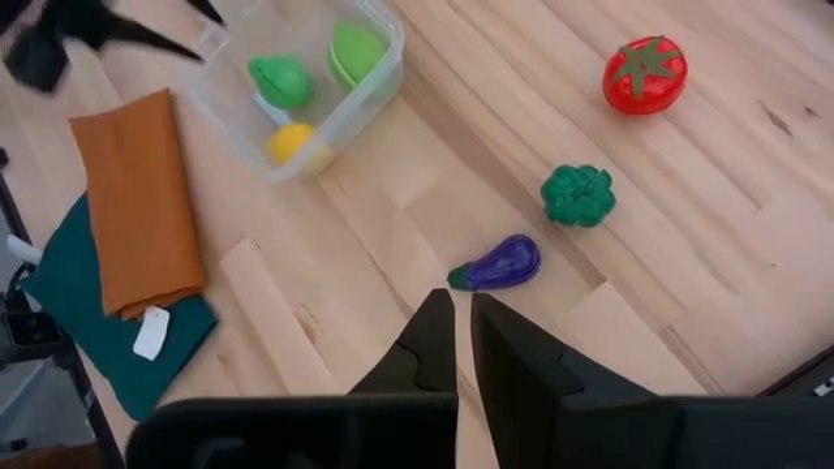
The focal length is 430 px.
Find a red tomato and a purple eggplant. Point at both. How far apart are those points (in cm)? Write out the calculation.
Red tomato: at (647, 71), depth ≈ 29.2 cm
Purple eggplant: at (504, 267), depth ≈ 31.6 cm
Offset across the image ≈ 16.7 cm
Depth offset = 31.6 - 29.2 = 2.4 cm
Straight-line distance = sqrt(offset across the image^2 + depth offset^2) = sqrt(16.7^2 + 2.4^2) = 16.9 cm
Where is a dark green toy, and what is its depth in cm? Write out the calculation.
Pixel: (577, 194)
Edge pixels: (542, 196), (614, 196)
Size in the image = 614 - 542 = 72 px
Real size ≈ 4.7 cm
Distance from the camera = focal length * real size / size in the image = 430 * 4.7 / 72 = 28.1 cm
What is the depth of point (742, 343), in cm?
28.9
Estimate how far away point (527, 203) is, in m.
0.345
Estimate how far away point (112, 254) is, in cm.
43.0
